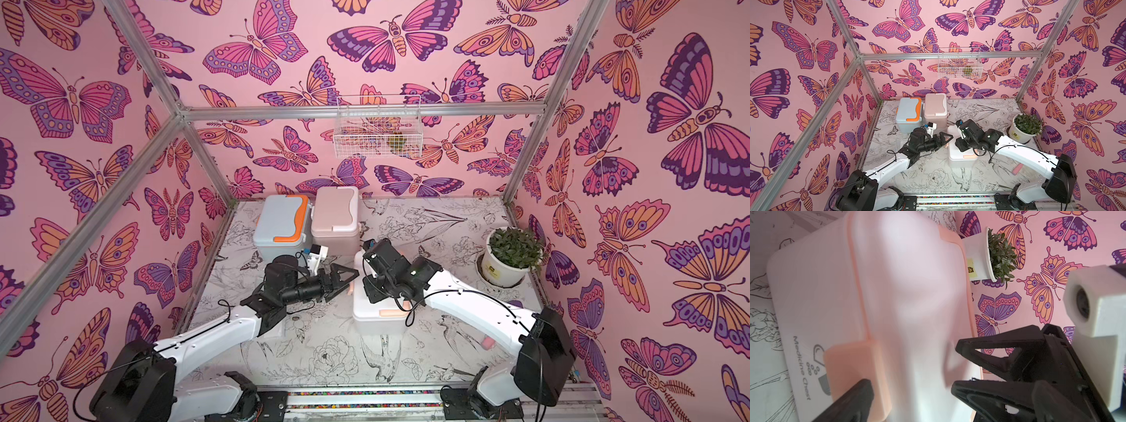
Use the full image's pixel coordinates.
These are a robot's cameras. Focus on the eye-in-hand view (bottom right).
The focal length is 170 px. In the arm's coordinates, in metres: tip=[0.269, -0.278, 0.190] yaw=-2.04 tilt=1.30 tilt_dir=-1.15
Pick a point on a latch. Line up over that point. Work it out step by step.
Latch: at (852, 376)
Where the gripper would land: (911, 387)
Error right in the picture ≈ -0.025 m
Error up in the picture ≈ 0.007 m
Picture right, in the arm's axes = (cos(yaw), sin(yaw)) = (cos(-2.04), sin(-2.04)) = (-0.452, -0.892)
Picture up, in the arm's axes = (-sin(yaw), cos(yaw)) = (0.892, -0.452)
Move = error right × picture right + error up × picture up = -0.025 × (-0.452, -0.892) + 0.007 × (0.892, -0.452) = (0.018, 0.019) m
Goal = tip + move = (0.269, -0.278) + (0.018, 0.019) = (0.287, -0.259) m
Distance to move = √(0.018² + 0.019²) = 0.026 m
Lined up before the move (within 0.02 m)? 0.026 ≥ 0.02, so no
